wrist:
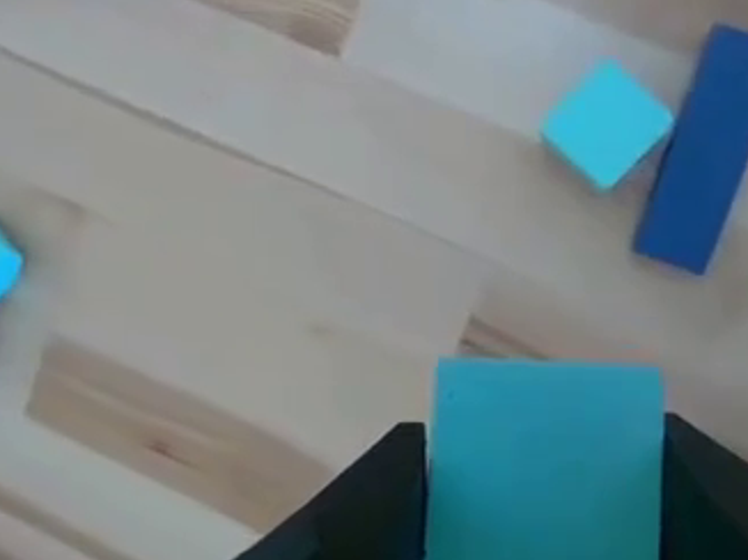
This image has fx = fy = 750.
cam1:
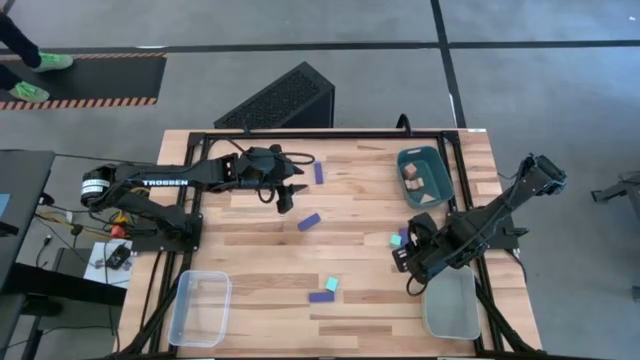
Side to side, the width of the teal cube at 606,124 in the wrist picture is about 0.03 meters.
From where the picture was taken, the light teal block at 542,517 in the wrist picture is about 0.09 meters away.
